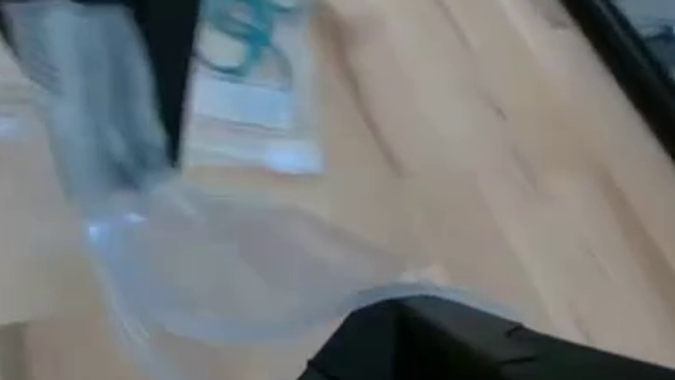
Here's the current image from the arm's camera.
How far is pixel 219,358 from where the picture was taken? Answer in inches. -> 8.5 inches.
Please tell me whether pixel 526,166 or pixel 319,254 is farther from the camera. -> Pixel 526,166.
i need the depth for pixel 517,259
Answer in inches. -> 11.1 inches.
What is the depth value of pixel 545,136? Answer in inches. -> 13.2 inches.
From where this photo was taken, how far away is pixel 32,257? Answer in inches. -> 8.5 inches.
